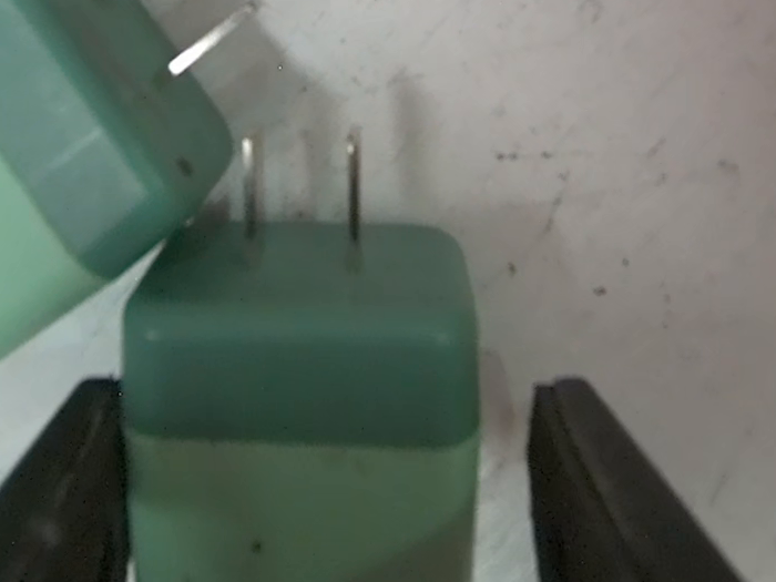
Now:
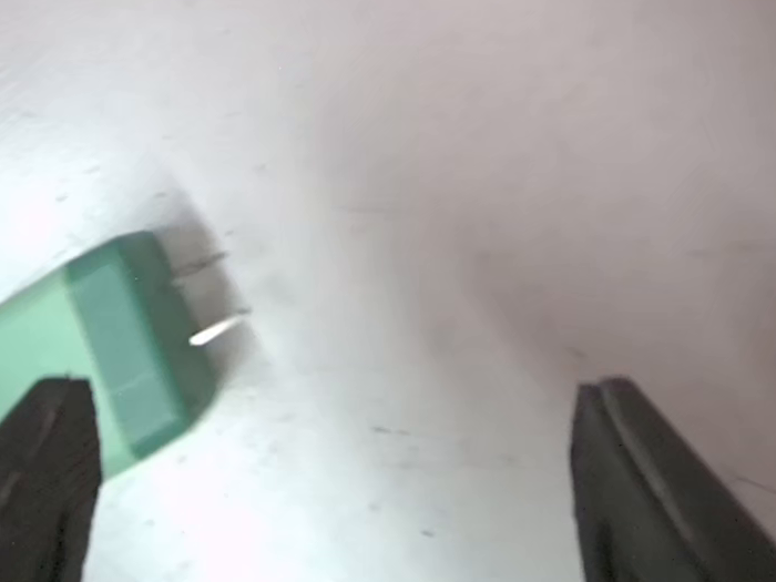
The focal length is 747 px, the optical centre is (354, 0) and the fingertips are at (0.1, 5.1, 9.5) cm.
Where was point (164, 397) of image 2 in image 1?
[127, 166]
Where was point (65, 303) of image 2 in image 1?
out of view
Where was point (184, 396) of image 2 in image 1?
[162, 161]
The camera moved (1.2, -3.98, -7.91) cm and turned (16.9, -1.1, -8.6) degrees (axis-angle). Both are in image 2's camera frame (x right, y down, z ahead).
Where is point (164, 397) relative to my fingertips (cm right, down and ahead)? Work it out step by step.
Same point in image 1: (127, 166)
Lens distortion: small
Without the rotation = (127, 166) rotated by (-16.9, 1.1, 8.6) degrees = (76, 377)
Parallax in x = 76 - 164 = -88 px
Pixels from centre = 76 - 354 = -278 px
Depth = (focal length * move right - pixels from centre * move ahead) / parallax = (747 * 1.2 - (-278) * (-7.91)) / (-88) = (896.4 - 2198.98) / (-88) = -1302.58 / (-88) = 14.8 cm
Right of the camera: about -3.8 cm
Down from the camera: about 7.3 cm
Offset = (right, down, depth) - fingertips = (-3.8, 7.3, 14.8) - (0.1, 5.1, 9.5) = (-3.9, 2.2, 5.3) cm
Between the fingers? no
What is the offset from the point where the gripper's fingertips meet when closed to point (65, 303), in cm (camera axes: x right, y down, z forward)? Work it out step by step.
Same point in image 1: out of view, so can't triangulate
Estimated depth: about 15.7 cm
Right of the camera: about -6.1 cm
Down from the camera: about 5.9 cm
Offset = (right, down, depth) - fingertips = (-6.1, 5.9, 15.7) - (0.1, 5.1, 9.5) = (-6.2, 0.8, 6.2) cm
Between the fingers? no
